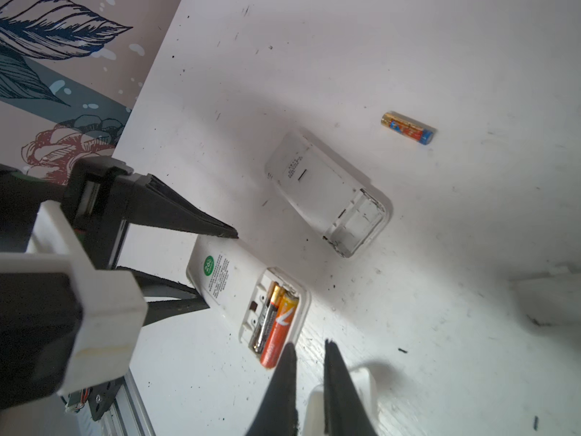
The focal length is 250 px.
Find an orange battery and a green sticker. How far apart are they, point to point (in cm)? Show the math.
Orange battery: at (290, 302), depth ≈ 14.7 cm
Green sticker: at (210, 259), depth ≈ 19.6 cm
Gap across the image ≈ 7.0 cm
Depth gap = 19.6 − 14.7 = 4.9 cm
Distance = √(gap across the image² + depth gap²) = √(7.0² + 4.9²) = 8.5 cm
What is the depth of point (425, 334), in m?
0.17
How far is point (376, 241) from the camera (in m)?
0.20
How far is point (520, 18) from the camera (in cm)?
17.6
